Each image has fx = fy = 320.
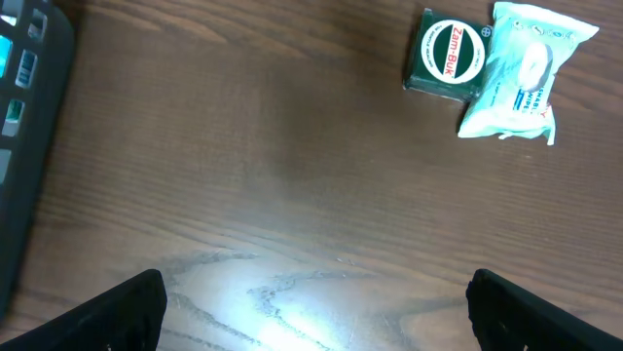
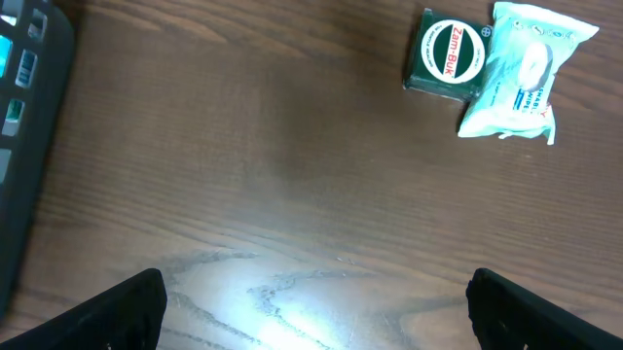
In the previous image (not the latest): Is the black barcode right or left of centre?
Left.

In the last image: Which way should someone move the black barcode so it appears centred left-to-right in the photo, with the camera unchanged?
Right.

